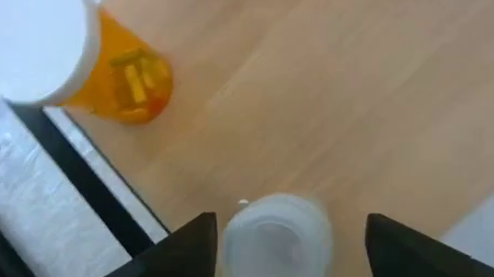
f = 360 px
Operator: Does hugging the right side of the frame give less or more clearance from the white-capped orange bottle seen at <58, 57> than hugging the left side?
Robot: More.
Operator: Which way should a virtual pan shift the view, right or left, so that the white-capped orange bottle seen at <58, 57> drifts toward the edge?
Robot: Right.
